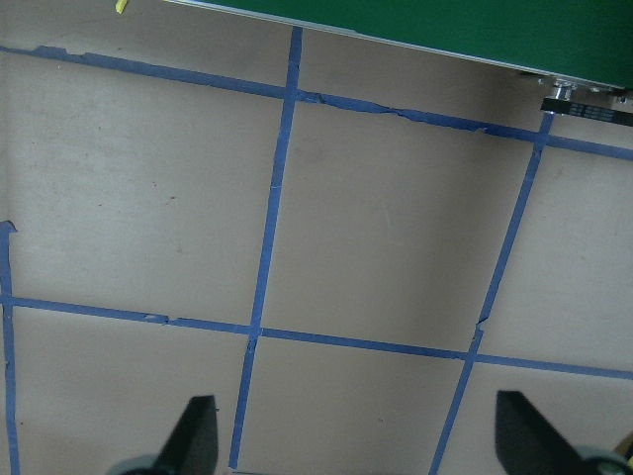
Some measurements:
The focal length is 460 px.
Q: Checking: how far is point (103, 373) from my camera right now? No need to be exact.
A: 488 mm from the camera.
Q: Need the farther of point (199, 440) and point (244, 354) from the camera.
A: Point (244, 354) is farther.
Q: What's the distance from my viewpoint to point (2, 205)? No need to be exact.
A: The depth is 424 mm.
Q: Distance, point (199, 440) to point (2, 205)? No need to be exact.
A: Roughly 407 mm in a straight line.
Q: What's the camera depth reading for point (286, 197)? No need to be exact.
A: Approximately 437 mm.
Q: Please tell me the depth of point (245, 245) as seen from the camera. No need to be exact.
A: Point (245, 245) sits about 450 mm away.
